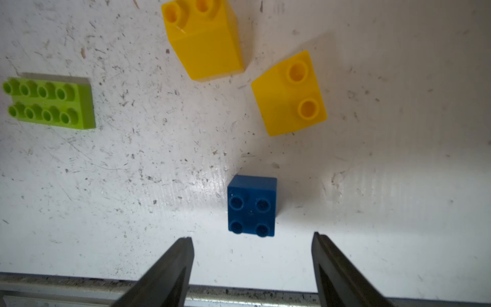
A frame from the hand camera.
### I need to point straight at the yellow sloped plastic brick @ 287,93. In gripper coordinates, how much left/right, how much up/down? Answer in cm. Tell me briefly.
Go 2 cm to the right and 7 cm up.

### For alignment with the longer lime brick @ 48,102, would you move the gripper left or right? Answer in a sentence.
Aligning the TCP with the longer lime brick @ 48,102 requires a shift to the left.

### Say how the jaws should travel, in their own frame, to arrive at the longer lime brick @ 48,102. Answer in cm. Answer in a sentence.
Move 15 cm to the left, 6 cm up and 7 cm forward.

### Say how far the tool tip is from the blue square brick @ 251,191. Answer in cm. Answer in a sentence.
From the end effector fingertips to the blue square brick @ 251,191 it is 3 cm.

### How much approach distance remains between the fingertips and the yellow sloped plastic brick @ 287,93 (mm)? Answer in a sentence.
The approach depth from the fingertips to the yellow sloped plastic brick @ 287,93 is about 26 mm.

